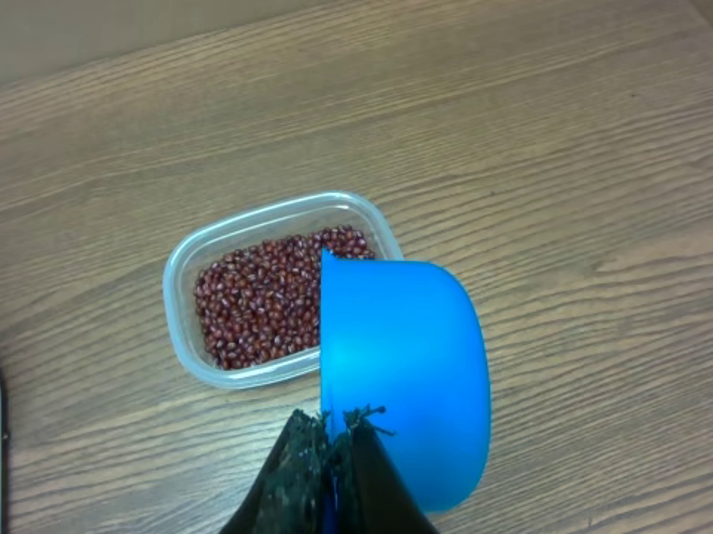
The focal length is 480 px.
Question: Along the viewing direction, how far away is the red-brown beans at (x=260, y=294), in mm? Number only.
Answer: 340

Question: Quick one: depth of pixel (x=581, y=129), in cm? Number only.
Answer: 45.6

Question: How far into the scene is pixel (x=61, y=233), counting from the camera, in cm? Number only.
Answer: 41.4

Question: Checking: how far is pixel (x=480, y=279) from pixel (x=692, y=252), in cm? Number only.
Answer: 17.9

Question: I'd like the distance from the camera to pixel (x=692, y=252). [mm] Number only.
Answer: 404

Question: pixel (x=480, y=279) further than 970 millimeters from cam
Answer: No

